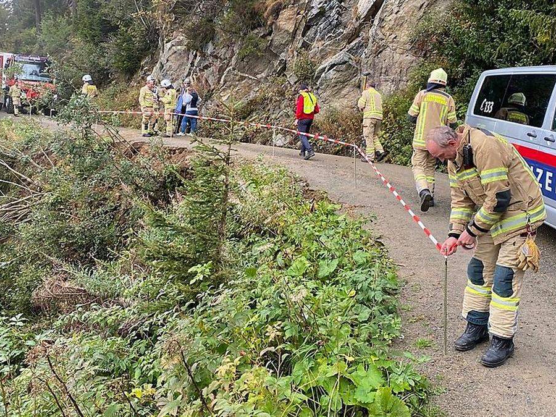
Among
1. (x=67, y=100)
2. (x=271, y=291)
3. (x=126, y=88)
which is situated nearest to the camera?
(x=271, y=291)

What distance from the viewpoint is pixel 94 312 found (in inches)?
255

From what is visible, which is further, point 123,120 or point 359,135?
point 123,120

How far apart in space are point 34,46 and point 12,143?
30.4 metres

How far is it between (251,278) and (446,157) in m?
1.98

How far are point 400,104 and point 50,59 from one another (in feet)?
36.5

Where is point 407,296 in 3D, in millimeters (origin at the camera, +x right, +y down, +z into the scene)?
(1241, 841, 5365)

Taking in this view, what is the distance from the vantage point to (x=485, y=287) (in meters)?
4.17

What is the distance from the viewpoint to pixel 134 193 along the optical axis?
1100cm

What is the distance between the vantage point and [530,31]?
11.1m

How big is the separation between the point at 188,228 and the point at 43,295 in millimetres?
3254

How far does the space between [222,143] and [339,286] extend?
2.15m

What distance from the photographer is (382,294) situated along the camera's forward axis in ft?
15.8

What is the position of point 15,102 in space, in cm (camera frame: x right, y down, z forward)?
(-1086, -440, 2384)

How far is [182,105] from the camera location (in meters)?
16.5

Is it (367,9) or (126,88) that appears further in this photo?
(126,88)

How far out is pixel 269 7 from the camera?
1849cm

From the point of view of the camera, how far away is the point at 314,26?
1719 centimetres

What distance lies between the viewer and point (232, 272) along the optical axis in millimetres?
5773

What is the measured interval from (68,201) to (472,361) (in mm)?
9135

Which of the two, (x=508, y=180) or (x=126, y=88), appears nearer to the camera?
(x=508, y=180)

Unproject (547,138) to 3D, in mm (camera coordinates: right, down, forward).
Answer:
(2966, -770, 6110)

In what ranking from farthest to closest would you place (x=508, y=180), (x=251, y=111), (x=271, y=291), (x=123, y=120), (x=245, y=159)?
(x=123, y=120) → (x=251, y=111) → (x=245, y=159) → (x=271, y=291) → (x=508, y=180)
